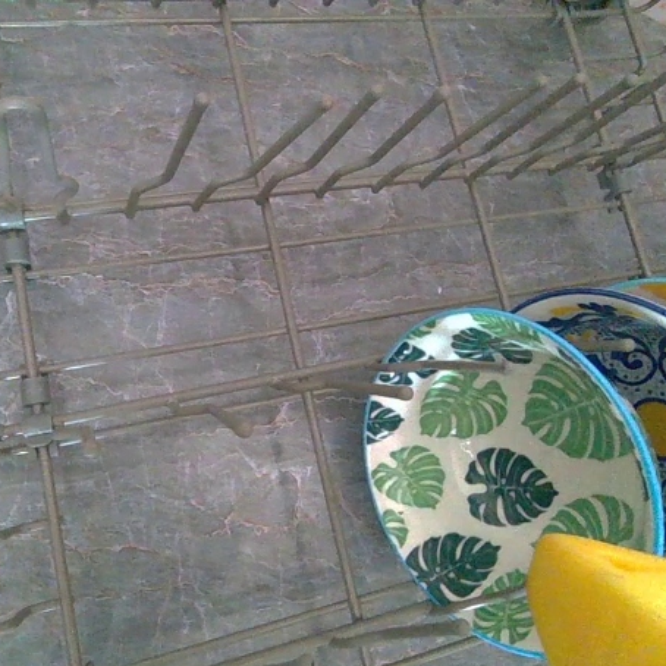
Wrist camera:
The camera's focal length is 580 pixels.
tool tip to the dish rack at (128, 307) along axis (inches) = 7.2
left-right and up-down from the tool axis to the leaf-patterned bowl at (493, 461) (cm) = 10.2 right and 8.2 down
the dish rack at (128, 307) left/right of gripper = left
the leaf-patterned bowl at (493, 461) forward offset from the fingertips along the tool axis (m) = 0.135
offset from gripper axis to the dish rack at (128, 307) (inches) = 2.5 left and 1.2 down
